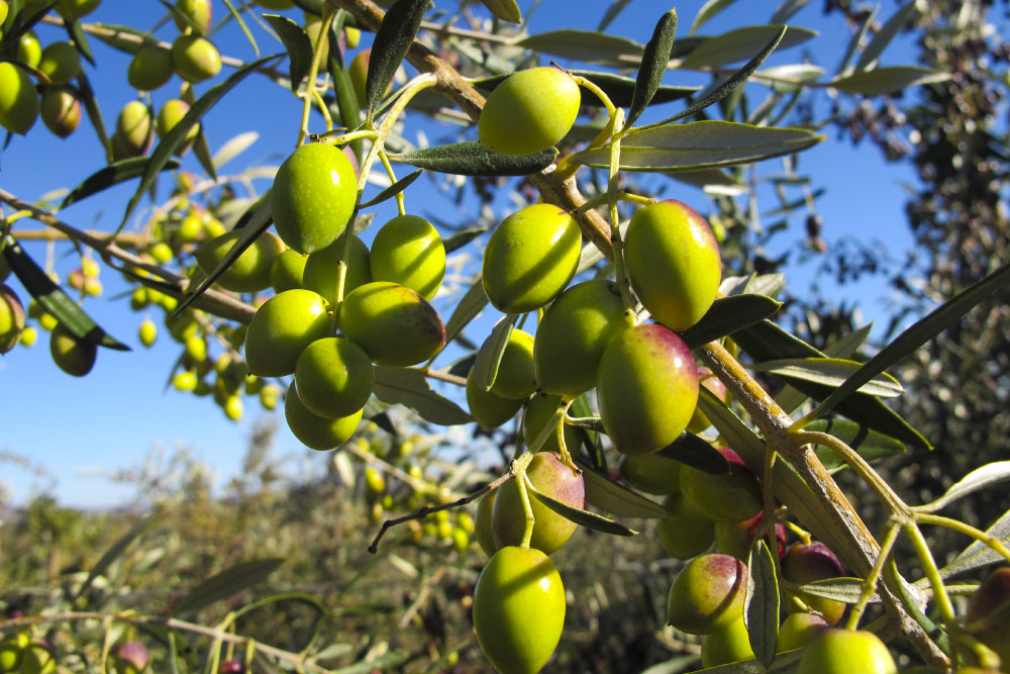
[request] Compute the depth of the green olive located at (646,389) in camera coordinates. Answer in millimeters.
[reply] 138 mm.
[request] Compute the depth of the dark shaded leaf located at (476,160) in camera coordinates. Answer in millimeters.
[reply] 183 mm.
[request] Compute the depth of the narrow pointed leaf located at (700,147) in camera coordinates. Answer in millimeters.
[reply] 177 mm.
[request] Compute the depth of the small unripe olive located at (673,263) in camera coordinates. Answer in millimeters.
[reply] 146 mm.
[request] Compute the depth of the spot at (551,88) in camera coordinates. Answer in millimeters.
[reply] 163 mm.
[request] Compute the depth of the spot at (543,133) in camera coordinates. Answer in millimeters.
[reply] 163 mm.
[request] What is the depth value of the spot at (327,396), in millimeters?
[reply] 160 mm.
